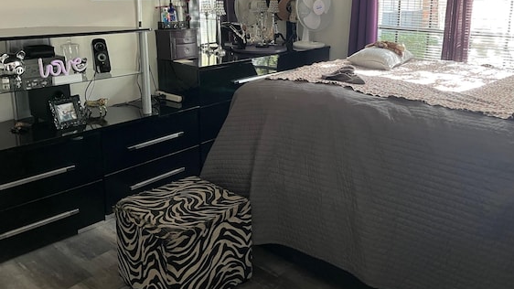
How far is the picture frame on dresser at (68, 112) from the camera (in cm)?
257.2
